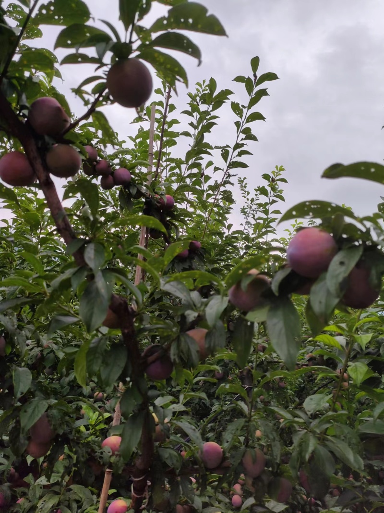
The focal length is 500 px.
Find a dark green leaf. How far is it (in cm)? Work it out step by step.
Location: (284, 330)
Endpoints: (279, 297), (291, 369)
Size in pixels = sqrt((291 - 279)^2 + (369 - 297)^2) = 73 px
True size ≈ 7.6 cm
Depth = focal length * true size / size in pixels = 500 * 7.6 / 73 = 52.1 cm
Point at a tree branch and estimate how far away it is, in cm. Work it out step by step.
Location: (86, 113)
Endpoints: (63, 135), (106, 85)
Size in pixels = sqrt((106 - 63)^2 + (135 - 85)^2) = 66 px
True size ≈ 8.1 cm
Depth = focal length * true size / size in pixels = 500 * 8.1 / 66 = 61.4 cm
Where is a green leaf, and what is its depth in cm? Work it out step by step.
Location: (315, 211)
Endpoints: (283, 214), (351, 211)
Size in pixels = sqrt((351 - 283)^2 + (214 - 211)^2) = 68 px
True size ≈ 7.3 cm
Depth = focal length * true size / size in pixels = 500 * 7.3 / 68 = 53.7 cm
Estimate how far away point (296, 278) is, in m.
0.549
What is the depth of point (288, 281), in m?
0.551
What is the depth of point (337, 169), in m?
0.499
